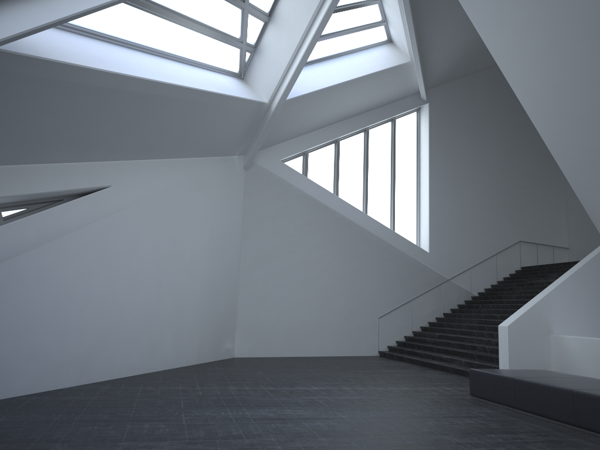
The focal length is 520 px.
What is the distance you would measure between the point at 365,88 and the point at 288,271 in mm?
6514

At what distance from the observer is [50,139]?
27.3 feet

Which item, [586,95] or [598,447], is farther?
[586,95]

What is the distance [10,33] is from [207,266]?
836 cm

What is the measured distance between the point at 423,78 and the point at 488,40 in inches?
264

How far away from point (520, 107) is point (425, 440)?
20.6 metres

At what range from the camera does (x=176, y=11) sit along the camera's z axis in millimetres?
10107

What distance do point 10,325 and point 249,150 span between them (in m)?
9.02

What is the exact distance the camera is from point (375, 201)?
19.1 meters

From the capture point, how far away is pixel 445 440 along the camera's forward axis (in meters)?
6.02

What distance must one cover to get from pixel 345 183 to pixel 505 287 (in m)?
7.50

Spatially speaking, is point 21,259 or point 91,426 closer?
point 91,426

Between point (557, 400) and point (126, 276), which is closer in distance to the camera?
point (557, 400)

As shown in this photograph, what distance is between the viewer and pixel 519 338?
11.4m

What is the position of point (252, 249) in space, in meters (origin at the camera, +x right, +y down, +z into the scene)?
(-1.44, 0.75, 15.67)

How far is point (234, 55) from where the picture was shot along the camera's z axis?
43.3 feet

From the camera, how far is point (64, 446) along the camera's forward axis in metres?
5.16

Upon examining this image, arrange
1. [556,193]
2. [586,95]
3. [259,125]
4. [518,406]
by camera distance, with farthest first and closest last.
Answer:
[556,193] > [259,125] > [586,95] > [518,406]

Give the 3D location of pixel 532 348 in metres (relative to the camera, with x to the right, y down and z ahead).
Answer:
(5.23, 2.79, 11.70)

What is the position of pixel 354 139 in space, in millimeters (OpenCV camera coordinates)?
(1974, -3126, 18923)

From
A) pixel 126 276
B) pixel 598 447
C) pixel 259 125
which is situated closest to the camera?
pixel 598 447

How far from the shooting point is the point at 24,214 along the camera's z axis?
28.4 feet

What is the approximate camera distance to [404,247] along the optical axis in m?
18.7
